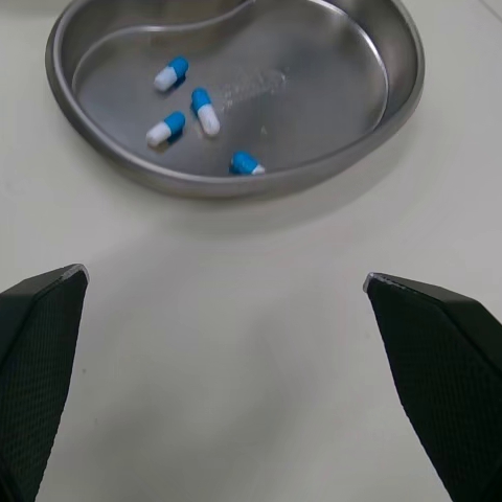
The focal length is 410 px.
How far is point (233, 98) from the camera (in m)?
0.190
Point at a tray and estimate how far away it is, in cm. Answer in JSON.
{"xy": [313, 81], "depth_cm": 20.1}
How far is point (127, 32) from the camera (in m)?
0.190
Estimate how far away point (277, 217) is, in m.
0.171
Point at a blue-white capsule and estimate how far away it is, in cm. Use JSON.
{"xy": [175, 70], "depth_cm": 18.5}
